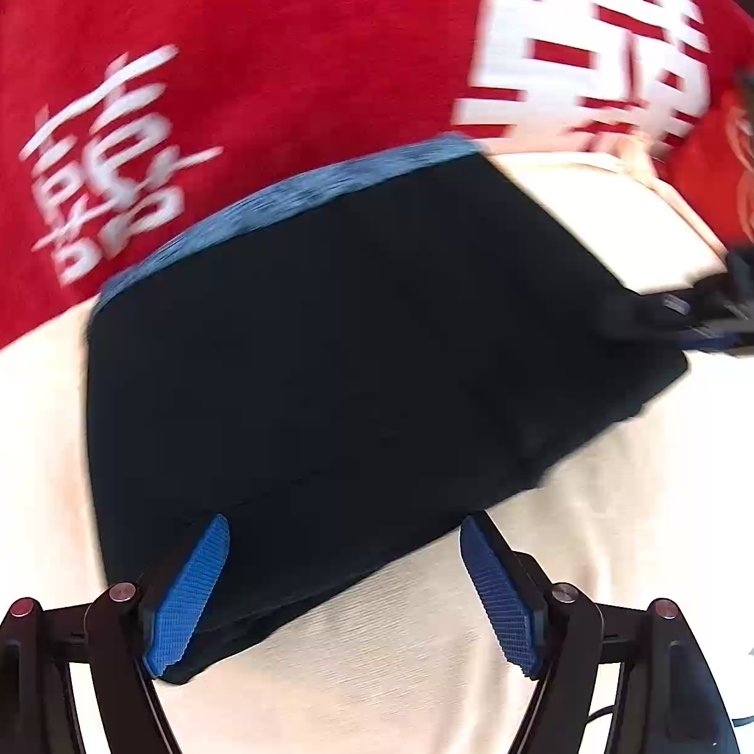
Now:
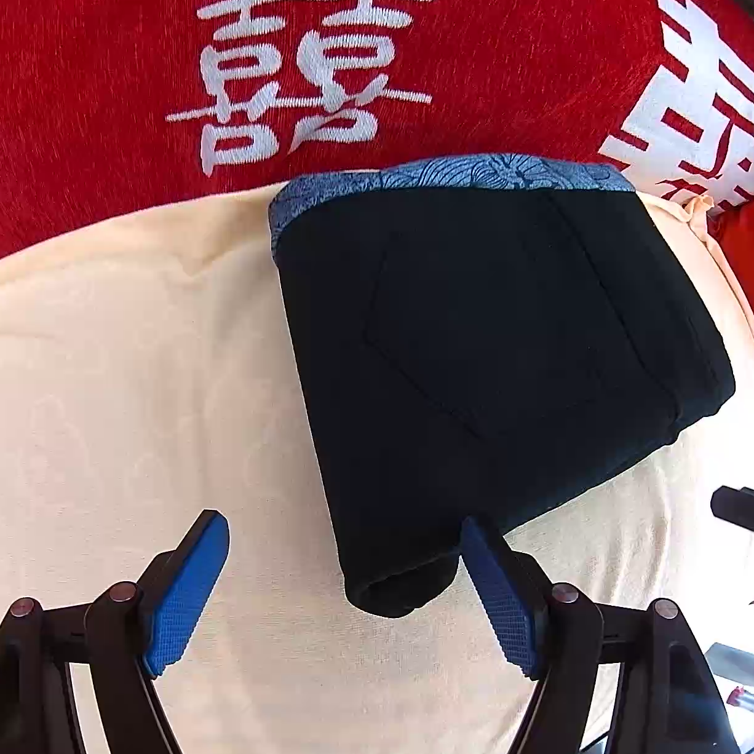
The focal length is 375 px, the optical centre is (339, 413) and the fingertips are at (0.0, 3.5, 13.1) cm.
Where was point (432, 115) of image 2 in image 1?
[227, 165]
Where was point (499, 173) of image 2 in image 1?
[278, 202]
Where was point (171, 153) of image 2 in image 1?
[42, 277]
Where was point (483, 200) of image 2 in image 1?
[266, 239]
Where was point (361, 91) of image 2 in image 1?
[150, 174]
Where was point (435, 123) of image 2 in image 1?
[233, 171]
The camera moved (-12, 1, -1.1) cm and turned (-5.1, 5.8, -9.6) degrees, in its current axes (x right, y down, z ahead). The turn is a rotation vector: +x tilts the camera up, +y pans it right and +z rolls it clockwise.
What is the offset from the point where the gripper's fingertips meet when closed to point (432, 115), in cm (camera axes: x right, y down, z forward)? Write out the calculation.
Same point in image 1: (227, 165)
Lens distortion: too large to triangulate
Estimated depth: about 17.7 cm
Right of the camera: about 5.9 cm
Down from the camera: about -18.9 cm
From the fingertips = (right, down, depth) - fingertips = (5.9, -18.9, 17.7) - (0.0, 3.5, 13.1) = (5.9, -22.4, 4.6) cm
If I closed now, would that point be between the fingertips? no
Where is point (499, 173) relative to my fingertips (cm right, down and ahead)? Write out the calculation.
Same point in image 1: (278, 202)
Lens distortion: too large to triangulate
Estimated depth: about 16.8 cm
Right of the camera: about 9.1 cm
Down from the camera: about -13.7 cm
From the fingertips = (right, down, depth) - fingertips = (9.1, -13.7, 16.8) - (0.0, 3.5, 13.1) = (9.1, -17.2, 3.7) cm
If I closed now, would that point be between the fingertips? no
